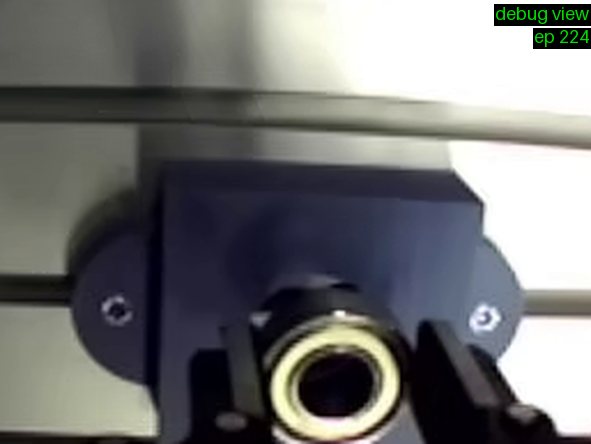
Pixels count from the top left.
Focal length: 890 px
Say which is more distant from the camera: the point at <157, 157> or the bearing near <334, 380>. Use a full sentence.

Given the point at <157, 157> and the bearing near <334, 380>, the farther one from the lens is the point at <157, 157>.

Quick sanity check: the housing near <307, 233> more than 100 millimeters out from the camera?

Yes.

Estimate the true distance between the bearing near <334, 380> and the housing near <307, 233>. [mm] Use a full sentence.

A string stretched from the bearing near <334, 380> to the housing near <307, 233> would measure 35 millimeters.

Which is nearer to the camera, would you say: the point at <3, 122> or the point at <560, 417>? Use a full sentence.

When the point at <3, 122> and the point at <560, 417> are compared by distance to the camera, the closer is the point at <3, 122>.

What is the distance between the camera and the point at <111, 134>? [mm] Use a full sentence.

Relative to the camera, the point at <111, 134> sits at a depth of 210 millimeters.

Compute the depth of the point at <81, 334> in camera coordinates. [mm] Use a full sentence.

The estimated depth of the point at <81, 334> from the camera is 218 millimeters.

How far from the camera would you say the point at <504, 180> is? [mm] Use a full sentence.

The camera is separated from the point at <504, 180> by 229 millimeters.

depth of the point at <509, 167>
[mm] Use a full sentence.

The point at <509, 167> has a depth from the camera of 228 millimeters.

